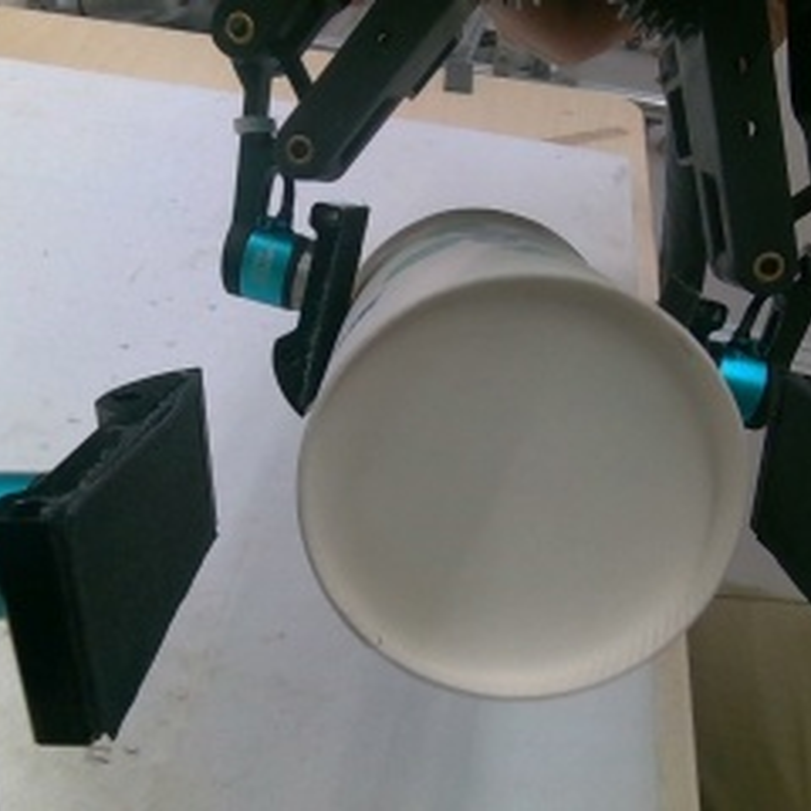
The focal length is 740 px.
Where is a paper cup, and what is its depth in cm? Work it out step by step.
Pixel: (525, 447)
Edges: (321, 393), (734, 543)
Apparent size = √((734 - 321)² + (543 - 393)²) = 439 px
Real size ≈ 4.9 cm
Distance from the camera = focal length × real size / apparent size = 740 × 4.9 / 439 = 8.3 cm
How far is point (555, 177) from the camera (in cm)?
42.8
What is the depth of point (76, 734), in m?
0.072
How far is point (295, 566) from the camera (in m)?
0.255
